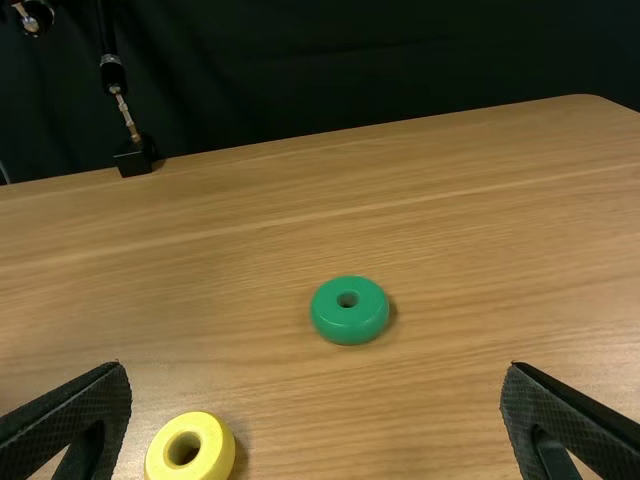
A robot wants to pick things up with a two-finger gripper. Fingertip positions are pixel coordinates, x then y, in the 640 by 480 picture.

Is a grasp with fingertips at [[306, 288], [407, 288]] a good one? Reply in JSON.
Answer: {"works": false, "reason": "slips"}

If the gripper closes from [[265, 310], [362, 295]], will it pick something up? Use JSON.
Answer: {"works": false, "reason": "finger_hits_object"}

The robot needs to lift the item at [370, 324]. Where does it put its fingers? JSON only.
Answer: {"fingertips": [[299, 320], [402, 310]]}

